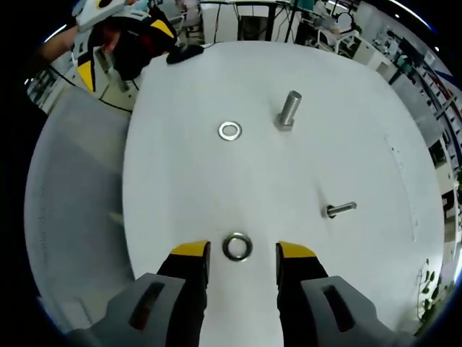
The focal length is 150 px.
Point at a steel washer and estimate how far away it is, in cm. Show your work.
Position in the image: (237, 246)
Edges: (222, 246), (253, 246)
Span in pixels = 253 − 222 = 31 px
Actual span ≈ 3.6 cm
Depth = focal length × actual span / span in pixels = 150 × 3.6 / 31 = 17.4 cm
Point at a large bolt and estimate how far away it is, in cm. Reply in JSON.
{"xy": [289, 110], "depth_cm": 19.1}
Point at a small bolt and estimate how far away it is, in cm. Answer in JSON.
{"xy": [341, 210], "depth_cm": 14.8}
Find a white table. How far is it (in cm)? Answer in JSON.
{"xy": [181, 188], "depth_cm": 19.1}
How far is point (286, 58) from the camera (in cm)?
32.4
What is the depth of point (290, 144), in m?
0.218
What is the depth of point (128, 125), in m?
0.236
